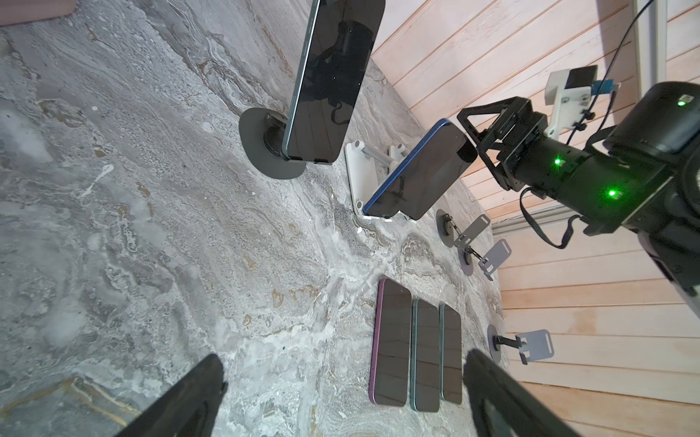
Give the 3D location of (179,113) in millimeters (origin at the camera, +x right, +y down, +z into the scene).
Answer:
(-147, -94, 221)

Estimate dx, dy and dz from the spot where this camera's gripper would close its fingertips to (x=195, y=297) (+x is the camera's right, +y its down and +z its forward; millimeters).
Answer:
(-116, 2, 101)

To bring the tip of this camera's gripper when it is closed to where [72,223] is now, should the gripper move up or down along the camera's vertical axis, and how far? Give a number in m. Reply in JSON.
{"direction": "up", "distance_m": 0.053}

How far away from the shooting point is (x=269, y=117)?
27.5 centimetres

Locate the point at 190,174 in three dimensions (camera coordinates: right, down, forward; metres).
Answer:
(-0.133, -0.041, 0.214)

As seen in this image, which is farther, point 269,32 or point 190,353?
point 269,32

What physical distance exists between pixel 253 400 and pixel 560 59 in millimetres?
708

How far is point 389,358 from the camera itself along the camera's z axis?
324 millimetres

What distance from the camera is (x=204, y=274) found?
0.204 meters

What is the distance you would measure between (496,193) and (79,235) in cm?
90.7

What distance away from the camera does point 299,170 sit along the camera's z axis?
0.990 ft

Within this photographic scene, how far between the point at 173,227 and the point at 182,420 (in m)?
0.164

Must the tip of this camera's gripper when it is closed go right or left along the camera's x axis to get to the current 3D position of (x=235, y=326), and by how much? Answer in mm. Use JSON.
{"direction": "left", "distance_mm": 91}

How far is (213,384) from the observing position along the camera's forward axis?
0.085m

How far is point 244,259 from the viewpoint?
0.753 ft

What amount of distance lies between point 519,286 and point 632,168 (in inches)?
25.12

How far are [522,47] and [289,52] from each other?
17.40 inches

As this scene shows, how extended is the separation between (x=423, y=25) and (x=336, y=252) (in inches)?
17.38

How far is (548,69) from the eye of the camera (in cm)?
48.7

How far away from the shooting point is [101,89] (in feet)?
0.609

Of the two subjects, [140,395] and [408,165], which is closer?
[140,395]

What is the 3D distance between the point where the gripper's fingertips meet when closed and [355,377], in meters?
0.225

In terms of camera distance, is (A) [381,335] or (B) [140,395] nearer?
(B) [140,395]

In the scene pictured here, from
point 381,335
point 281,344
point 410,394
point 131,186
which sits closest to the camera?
point 131,186

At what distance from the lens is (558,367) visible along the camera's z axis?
2.095ft

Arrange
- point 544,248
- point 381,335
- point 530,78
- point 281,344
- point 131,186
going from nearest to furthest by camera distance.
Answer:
point 131,186 → point 281,344 → point 381,335 → point 530,78 → point 544,248

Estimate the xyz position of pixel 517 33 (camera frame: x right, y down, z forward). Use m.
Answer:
(0.319, -0.329, 0.449)
